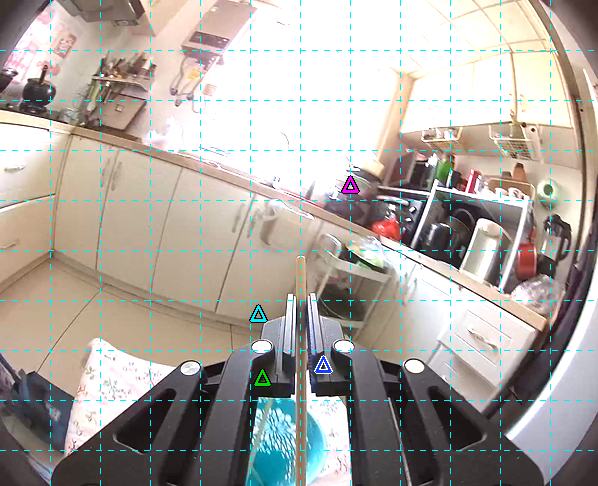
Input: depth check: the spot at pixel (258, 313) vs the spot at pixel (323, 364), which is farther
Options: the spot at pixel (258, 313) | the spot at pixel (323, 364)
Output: the spot at pixel (258, 313)
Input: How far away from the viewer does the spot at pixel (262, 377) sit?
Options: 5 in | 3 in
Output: 3 in
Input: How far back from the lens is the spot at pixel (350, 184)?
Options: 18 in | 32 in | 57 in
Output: 57 in
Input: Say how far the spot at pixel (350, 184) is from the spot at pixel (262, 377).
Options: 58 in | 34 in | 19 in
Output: 58 in
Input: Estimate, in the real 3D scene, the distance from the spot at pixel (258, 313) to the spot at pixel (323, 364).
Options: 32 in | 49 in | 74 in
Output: 49 in
